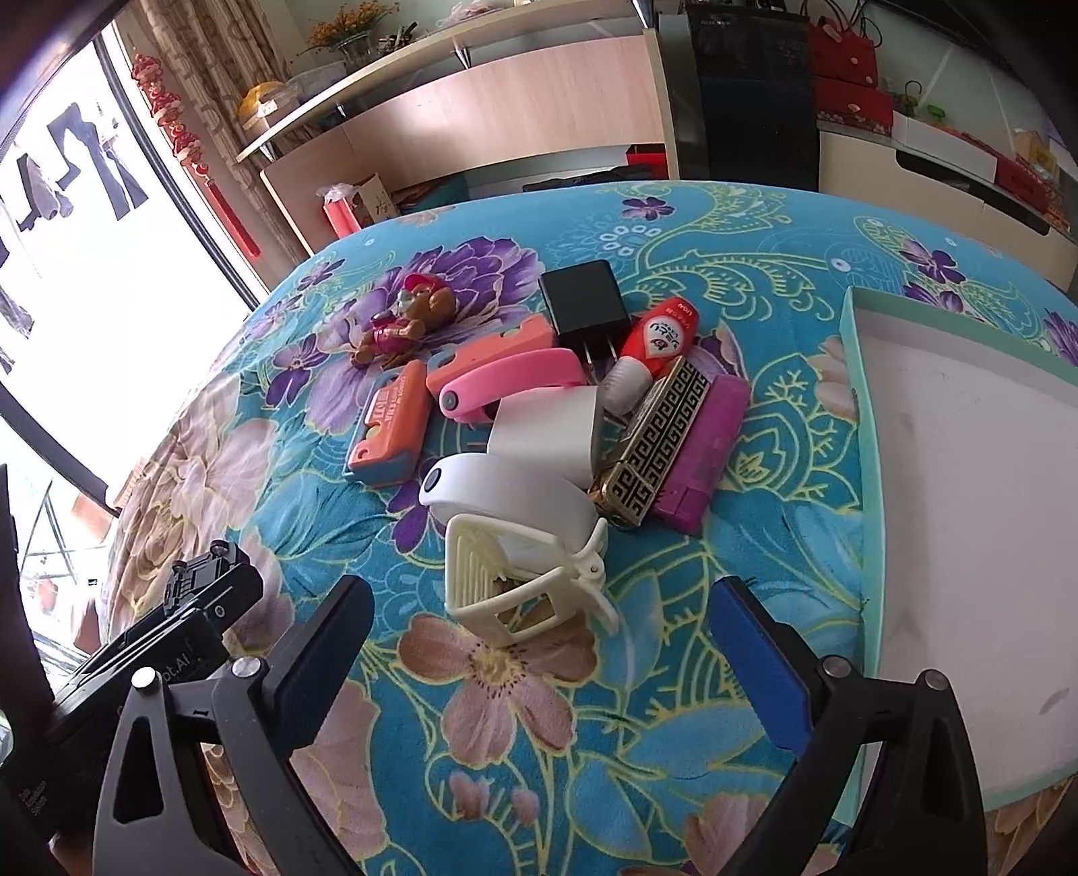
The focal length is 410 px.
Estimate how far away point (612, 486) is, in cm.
14.4
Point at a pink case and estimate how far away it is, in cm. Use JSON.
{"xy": [513, 388], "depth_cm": 16.3}
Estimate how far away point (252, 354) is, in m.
0.331
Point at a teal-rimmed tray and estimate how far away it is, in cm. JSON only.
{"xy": [866, 472], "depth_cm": 12.1}
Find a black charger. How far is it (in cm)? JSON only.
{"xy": [583, 300], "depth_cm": 20.0}
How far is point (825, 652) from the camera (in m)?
0.105
